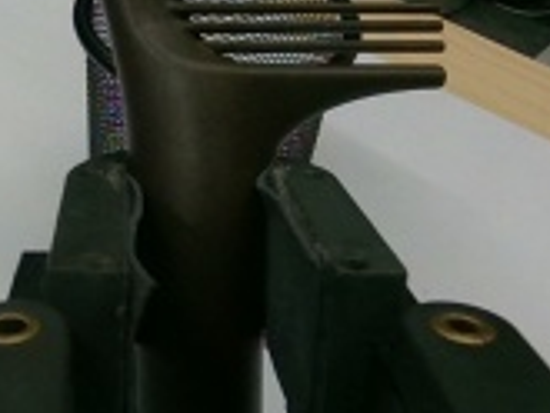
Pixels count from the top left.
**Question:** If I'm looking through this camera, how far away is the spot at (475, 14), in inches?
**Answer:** 67.6 in

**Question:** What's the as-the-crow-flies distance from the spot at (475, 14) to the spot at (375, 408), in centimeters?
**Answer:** 175.2 cm

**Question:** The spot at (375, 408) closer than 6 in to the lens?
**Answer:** yes

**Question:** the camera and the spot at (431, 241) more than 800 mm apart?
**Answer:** no

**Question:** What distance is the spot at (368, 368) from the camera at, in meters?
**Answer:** 0.078 m

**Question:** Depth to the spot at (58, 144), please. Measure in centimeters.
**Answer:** 31.2 cm

